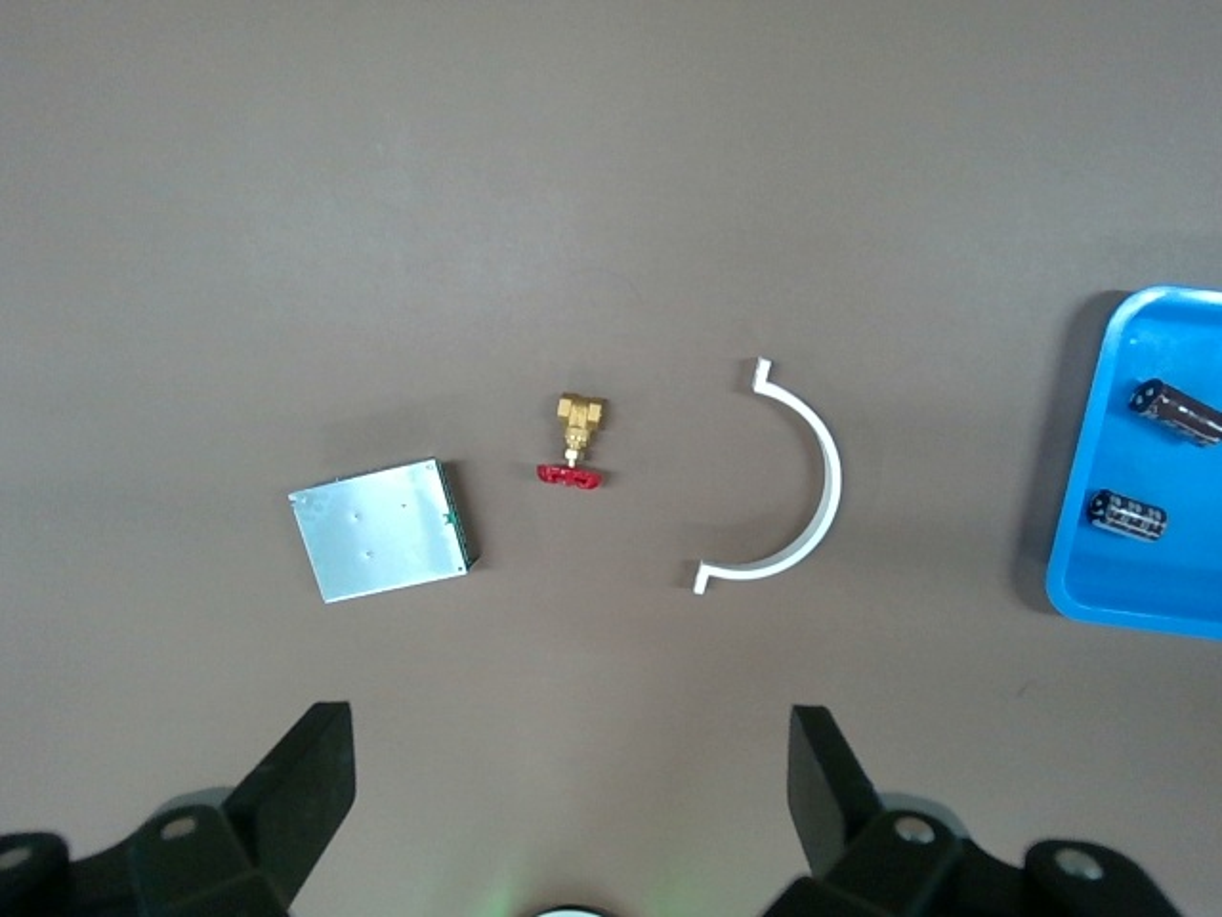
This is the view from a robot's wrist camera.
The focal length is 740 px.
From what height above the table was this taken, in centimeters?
60.7

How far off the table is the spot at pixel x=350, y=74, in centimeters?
0.0

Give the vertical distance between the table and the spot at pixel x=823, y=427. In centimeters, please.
2.5

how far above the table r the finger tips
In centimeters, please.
45.9

